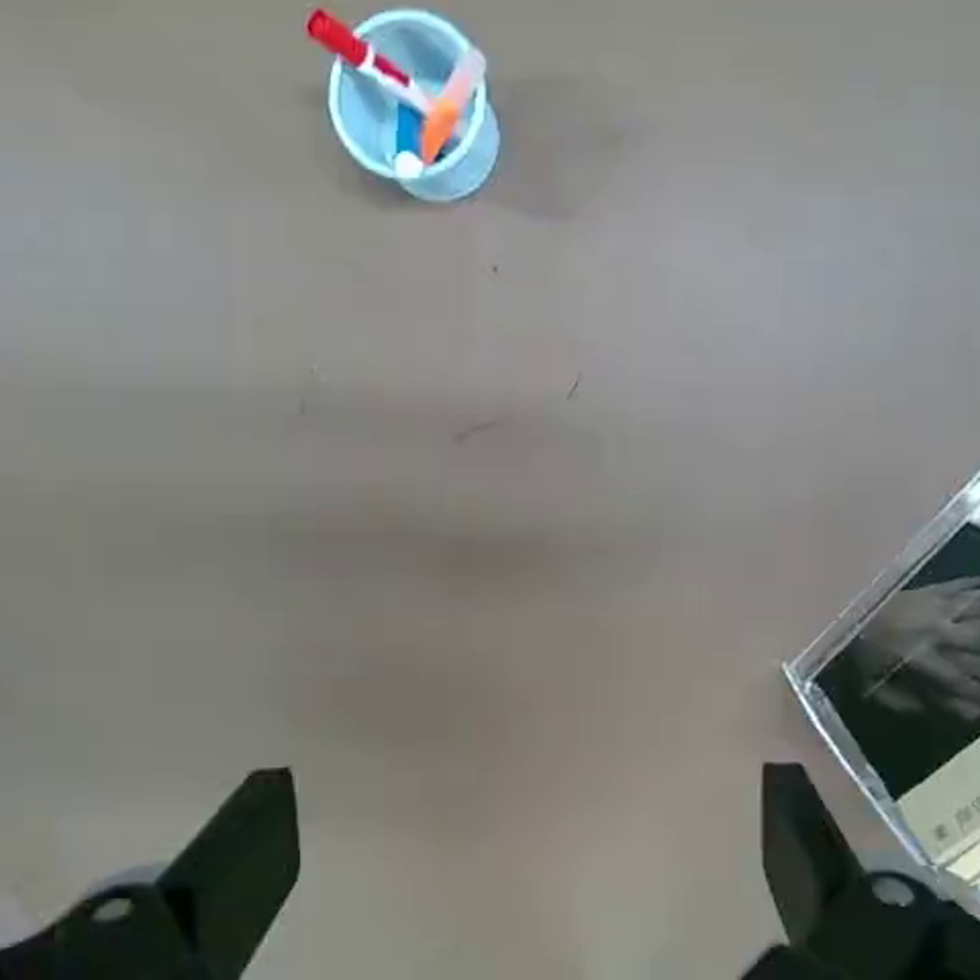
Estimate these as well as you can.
* **gripper advance to level with the book at x=970, y=652 (centimetres):** 32.4
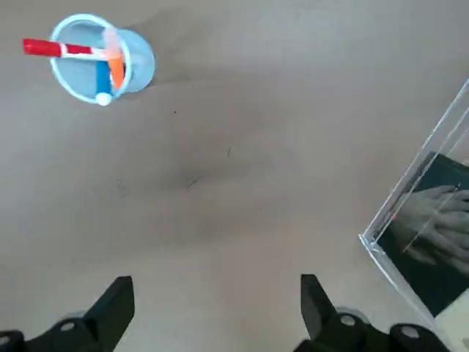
* **gripper advance to level with the long three-layer storage rack at x=408, y=192 (centimetres):** 27.7
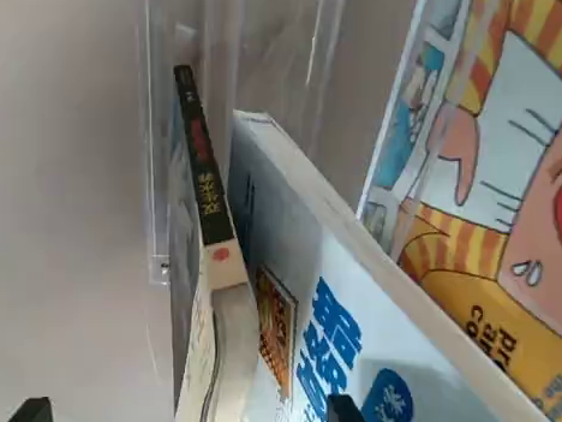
* **gripper advance to level with the long three-layer storage rack at x=161, y=126 (centimetres):** 19.3
